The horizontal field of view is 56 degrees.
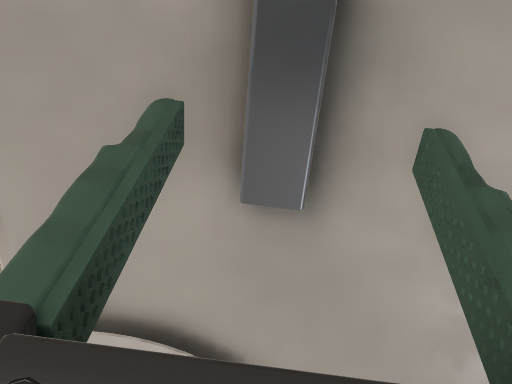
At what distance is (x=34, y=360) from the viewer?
0.061 metres

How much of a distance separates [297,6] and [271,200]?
0.258 feet

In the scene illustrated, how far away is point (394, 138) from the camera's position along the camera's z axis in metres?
0.203

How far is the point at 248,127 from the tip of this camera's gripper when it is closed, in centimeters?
2.8

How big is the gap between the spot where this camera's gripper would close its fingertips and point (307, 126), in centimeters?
2.0

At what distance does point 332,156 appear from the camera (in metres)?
0.211

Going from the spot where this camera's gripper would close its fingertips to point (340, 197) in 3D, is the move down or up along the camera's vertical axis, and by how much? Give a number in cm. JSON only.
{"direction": "down", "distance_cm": 2.2}

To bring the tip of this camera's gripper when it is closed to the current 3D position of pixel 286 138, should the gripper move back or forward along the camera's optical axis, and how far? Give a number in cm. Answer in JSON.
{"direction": "forward", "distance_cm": 2.2}

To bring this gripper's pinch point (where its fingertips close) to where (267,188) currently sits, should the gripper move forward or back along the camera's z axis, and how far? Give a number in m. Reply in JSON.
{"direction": "forward", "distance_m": 0.035}

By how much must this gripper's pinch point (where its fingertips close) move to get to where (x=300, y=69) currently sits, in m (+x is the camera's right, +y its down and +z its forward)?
(0.001, -0.025, 0.007)

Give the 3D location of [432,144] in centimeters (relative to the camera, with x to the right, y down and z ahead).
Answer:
(5.5, -1.5, 15.0)

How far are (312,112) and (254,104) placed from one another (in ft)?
0.073

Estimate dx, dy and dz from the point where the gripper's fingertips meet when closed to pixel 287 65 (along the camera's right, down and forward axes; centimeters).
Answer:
(-0.4, -2.6, 0.7)

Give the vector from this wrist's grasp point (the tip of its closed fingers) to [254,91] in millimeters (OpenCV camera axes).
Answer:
(-16, -18, 13)

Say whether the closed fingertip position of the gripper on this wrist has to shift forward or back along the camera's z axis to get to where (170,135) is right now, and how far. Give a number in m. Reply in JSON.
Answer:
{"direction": "back", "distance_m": 0.021}

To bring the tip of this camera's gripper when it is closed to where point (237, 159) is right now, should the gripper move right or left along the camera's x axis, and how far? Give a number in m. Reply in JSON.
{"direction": "left", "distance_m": 0.024}

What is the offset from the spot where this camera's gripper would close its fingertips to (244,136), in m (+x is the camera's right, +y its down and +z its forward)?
(-0.020, -0.003, 0.025)

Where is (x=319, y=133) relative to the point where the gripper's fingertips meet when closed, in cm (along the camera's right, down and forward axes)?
(1.2, -0.6, 3.9)

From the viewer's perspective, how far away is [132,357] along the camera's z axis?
0.204 ft
